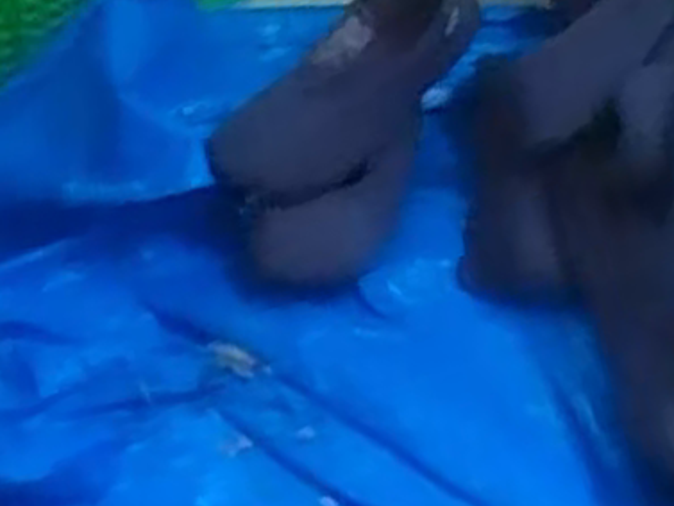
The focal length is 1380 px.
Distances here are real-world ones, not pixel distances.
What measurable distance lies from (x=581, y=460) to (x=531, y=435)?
3.8cm

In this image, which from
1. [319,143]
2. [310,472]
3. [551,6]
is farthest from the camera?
[551,6]

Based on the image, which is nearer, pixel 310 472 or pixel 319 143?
pixel 310 472

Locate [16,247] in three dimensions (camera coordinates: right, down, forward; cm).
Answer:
(-24.4, -0.4, 104.3)

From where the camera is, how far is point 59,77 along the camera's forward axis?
3.582ft

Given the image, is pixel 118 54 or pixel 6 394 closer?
pixel 6 394

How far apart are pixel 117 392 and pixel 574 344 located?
13.17 inches

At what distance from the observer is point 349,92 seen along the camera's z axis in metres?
1.098

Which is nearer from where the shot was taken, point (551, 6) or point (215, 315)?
point (215, 315)

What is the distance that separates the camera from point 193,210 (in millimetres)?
1084

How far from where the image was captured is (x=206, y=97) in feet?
3.859

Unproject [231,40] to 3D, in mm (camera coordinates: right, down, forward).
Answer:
(-95, -192, 1240)

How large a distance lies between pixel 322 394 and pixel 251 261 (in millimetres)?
127

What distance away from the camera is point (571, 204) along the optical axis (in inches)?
42.63

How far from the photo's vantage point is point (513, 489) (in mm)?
949

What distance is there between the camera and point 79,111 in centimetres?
107.7

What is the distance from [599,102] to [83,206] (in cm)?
41.0

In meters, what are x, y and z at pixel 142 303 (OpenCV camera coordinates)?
(-0.147, 0.038, 1.036)

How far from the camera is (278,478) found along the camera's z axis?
0.953 m

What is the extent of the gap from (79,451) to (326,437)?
0.567ft

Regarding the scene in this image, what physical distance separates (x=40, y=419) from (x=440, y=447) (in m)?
0.281

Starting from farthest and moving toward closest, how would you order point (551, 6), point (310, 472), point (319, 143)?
point (551, 6)
point (319, 143)
point (310, 472)

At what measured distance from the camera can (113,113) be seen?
107.1 cm
